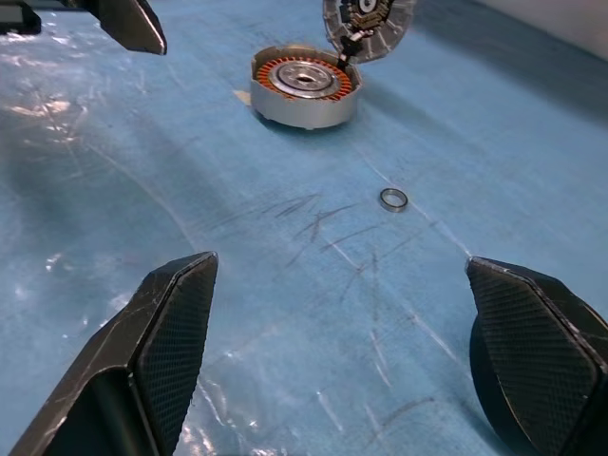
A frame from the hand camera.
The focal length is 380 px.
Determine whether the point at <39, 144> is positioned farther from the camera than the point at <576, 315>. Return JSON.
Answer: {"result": true}
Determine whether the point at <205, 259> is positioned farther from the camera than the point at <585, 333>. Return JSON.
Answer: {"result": true}
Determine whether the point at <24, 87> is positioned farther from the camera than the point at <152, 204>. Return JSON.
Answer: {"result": true}
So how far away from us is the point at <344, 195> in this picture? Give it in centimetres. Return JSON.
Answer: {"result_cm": 26.0}
